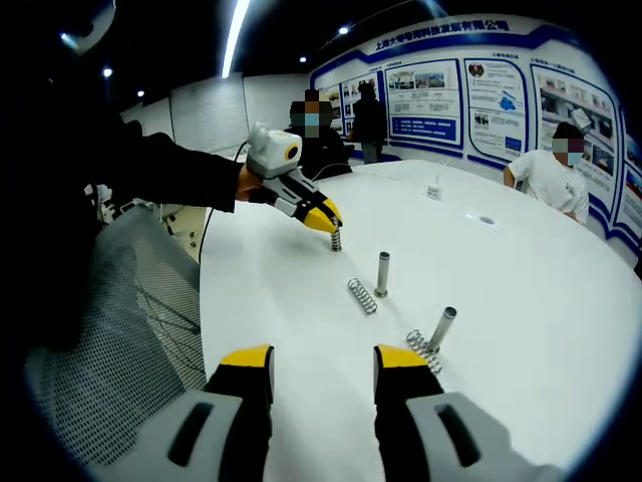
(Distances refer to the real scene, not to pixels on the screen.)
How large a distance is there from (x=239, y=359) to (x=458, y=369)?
0.623ft

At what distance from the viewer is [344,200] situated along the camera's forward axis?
54.9 cm

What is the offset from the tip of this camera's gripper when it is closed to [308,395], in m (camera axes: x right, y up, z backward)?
(-0.018, -0.064, -0.025)

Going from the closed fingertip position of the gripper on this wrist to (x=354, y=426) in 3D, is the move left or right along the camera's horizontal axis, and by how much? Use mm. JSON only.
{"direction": "right", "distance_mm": 20}

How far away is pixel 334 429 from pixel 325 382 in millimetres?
47

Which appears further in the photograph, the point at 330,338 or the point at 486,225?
the point at 486,225

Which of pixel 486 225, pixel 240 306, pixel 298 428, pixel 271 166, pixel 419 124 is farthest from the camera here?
pixel 419 124

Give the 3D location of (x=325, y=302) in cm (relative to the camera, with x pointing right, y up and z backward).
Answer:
(0.1, -6.5, -24.8)

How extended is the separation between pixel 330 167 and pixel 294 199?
54.9 centimetres

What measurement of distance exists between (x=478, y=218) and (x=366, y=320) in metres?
0.409

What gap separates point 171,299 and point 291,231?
0.845 feet

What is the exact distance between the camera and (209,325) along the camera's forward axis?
221 millimetres

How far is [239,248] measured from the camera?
37.6 cm

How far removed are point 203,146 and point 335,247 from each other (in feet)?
14.588

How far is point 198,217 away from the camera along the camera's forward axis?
2780 mm

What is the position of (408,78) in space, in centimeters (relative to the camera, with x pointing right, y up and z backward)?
(103.8, 208.6, -183.4)

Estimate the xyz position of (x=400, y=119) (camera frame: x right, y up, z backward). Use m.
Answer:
(1.006, 1.692, -2.301)

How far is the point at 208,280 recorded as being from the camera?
0.979 feet

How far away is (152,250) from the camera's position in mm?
253

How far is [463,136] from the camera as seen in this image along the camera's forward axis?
1.627 m

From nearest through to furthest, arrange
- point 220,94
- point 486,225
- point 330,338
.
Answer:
1. point 330,338
2. point 486,225
3. point 220,94

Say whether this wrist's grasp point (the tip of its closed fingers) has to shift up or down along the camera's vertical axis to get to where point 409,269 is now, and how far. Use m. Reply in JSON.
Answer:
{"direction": "up", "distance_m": 0.031}

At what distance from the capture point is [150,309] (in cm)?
19.1

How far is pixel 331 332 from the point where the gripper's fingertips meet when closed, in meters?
0.087

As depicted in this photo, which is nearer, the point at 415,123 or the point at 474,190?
the point at 474,190

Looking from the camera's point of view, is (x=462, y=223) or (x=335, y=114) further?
(x=335, y=114)

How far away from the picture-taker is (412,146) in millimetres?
2334
